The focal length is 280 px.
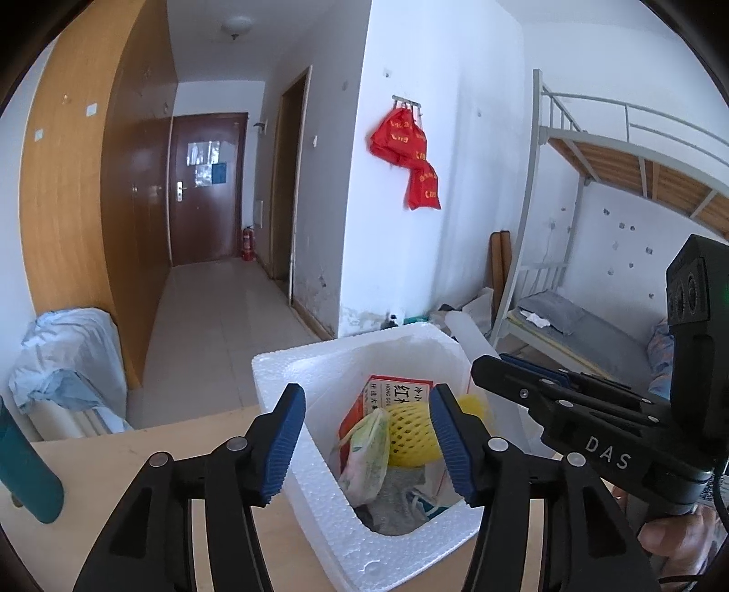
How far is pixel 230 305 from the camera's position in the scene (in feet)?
7.342

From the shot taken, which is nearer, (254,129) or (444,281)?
(444,281)

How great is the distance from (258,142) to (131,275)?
2.515 meters

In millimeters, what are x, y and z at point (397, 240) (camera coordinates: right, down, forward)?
(185, -451, 1619)

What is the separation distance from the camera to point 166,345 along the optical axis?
5.276ft

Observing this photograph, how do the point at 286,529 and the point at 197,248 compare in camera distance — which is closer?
the point at 286,529

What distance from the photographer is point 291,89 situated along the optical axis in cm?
181.9

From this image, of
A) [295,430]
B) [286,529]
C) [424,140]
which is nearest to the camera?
[295,430]

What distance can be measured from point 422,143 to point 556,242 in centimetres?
137.8

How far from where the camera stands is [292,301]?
7.572 feet

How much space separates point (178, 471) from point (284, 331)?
1.993 metres

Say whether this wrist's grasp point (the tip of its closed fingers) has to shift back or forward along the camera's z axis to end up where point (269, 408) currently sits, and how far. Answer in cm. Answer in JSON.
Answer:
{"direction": "forward", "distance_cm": 2.5}

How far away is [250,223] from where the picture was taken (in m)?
3.426

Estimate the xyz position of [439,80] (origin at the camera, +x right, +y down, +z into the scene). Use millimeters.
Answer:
(452, -1458, 1229)

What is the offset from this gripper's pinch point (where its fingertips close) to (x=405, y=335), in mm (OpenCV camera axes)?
(36, -17, 121)

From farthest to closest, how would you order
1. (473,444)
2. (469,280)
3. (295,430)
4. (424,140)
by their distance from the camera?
1. (469,280)
2. (424,140)
3. (295,430)
4. (473,444)

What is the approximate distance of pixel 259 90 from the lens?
8.503 feet

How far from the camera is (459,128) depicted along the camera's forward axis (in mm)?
1467

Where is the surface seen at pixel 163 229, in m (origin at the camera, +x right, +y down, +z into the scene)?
(-2.378, -1.026, 2.543)

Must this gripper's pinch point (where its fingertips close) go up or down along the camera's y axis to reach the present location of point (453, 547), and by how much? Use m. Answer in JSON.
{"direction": "down", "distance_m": 0.066}

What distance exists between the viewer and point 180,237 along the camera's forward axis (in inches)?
116.26

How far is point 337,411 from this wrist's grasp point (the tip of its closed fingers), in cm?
10.5

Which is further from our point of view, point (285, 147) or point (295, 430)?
point (285, 147)

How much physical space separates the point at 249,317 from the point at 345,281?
1003 mm

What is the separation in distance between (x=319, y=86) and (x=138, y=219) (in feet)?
5.208

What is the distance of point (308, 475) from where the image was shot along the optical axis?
0.118 m

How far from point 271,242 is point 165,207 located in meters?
1.595
